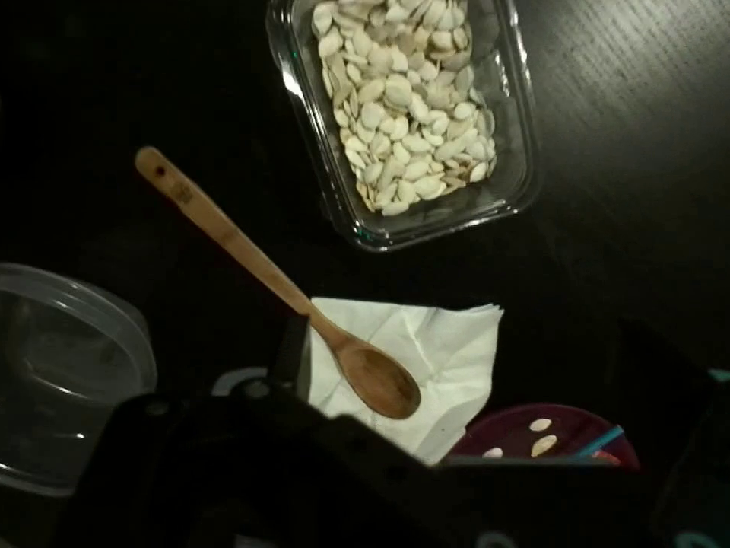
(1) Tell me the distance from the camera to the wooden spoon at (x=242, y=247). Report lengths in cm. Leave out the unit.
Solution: 42.9
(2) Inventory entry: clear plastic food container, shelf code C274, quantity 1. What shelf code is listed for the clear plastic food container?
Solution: C274
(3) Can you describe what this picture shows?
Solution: A wooden spoon rests on a creased white napkin on a dark table, with a clear container of pale seeds above it, an empty clear container to the left and part of a dark reddish-purple dish at the lower right.
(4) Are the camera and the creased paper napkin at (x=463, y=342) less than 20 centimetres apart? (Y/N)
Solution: N
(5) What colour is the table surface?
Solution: The table surface is black.
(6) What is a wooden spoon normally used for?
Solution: It is normally used for stirring, scooping or serving food.
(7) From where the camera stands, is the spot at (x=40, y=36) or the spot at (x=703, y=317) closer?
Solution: spot at (x=40, y=36)
